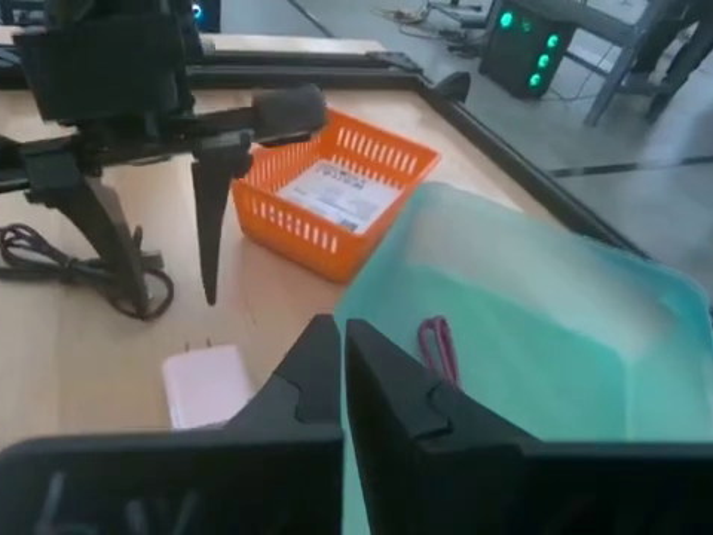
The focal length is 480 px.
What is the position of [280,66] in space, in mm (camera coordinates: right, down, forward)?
(-96, -252, 597)

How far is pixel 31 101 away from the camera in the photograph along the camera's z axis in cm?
44.6

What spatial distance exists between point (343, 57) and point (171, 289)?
1.531 ft

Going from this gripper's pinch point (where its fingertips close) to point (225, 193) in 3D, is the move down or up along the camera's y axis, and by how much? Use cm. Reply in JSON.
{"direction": "up", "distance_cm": 5.5}

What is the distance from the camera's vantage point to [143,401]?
0.246 metres

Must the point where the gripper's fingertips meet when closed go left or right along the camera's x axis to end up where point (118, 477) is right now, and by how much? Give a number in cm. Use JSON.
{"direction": "left", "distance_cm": 1.7}

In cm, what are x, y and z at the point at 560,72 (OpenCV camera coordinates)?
(147.5, -142.4, 367.0)

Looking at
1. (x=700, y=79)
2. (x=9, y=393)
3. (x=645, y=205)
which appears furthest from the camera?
(x=700, y=79)

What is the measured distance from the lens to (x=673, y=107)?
12.715 feet

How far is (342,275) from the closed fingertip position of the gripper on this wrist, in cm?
22.7

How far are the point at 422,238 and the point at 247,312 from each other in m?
0.145

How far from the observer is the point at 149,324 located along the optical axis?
0.284 metres

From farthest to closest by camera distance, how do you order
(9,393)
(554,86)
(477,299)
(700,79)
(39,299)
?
(700,79)
(554,86)
(477,299)
(39,299)
(9,393)

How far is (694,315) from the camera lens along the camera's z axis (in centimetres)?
30.6

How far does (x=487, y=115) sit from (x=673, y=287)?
2.960 m

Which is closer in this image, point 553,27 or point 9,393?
point 9,393

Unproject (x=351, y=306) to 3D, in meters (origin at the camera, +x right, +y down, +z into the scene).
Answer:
(-0.003, 0.021, 0.257)

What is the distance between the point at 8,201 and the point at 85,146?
183mm

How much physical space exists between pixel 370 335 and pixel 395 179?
1.141 ft

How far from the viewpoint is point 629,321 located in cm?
35.0

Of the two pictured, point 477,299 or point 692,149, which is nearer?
point 477,299

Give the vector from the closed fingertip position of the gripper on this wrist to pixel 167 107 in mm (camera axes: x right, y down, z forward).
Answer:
(-74, -82, 75)

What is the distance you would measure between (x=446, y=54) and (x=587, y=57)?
3.109 ft

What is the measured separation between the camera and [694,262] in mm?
2280

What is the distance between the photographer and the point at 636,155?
120.25 inches

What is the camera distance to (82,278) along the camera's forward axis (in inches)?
11.47

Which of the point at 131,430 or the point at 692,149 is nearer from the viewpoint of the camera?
the point at 131,430
